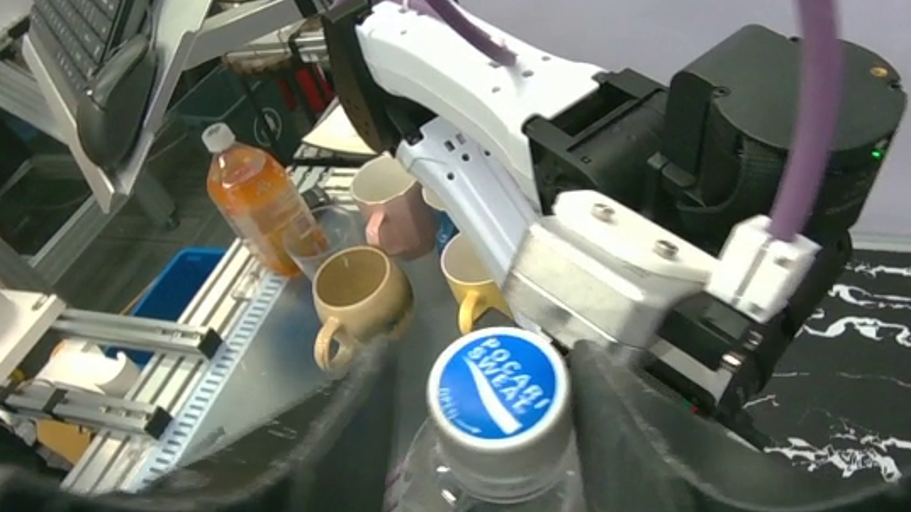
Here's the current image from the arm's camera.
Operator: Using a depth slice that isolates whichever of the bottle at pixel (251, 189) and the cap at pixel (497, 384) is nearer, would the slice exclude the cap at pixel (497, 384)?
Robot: No
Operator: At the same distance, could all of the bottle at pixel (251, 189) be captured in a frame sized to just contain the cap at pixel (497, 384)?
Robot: No
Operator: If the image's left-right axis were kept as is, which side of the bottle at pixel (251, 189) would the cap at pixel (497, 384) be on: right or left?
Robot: Right
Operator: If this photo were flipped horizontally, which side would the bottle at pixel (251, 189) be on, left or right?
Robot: Right
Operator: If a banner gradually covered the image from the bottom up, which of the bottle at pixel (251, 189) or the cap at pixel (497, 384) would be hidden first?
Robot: The cap
